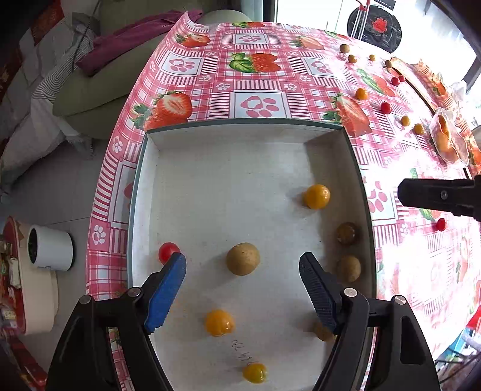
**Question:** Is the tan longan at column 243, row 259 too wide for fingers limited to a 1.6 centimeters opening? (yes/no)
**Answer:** Yes

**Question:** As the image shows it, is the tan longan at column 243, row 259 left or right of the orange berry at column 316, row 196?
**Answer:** Left

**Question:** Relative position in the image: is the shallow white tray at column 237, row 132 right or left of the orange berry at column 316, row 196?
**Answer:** Left

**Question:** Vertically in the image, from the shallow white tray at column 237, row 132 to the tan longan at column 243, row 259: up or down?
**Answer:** Down

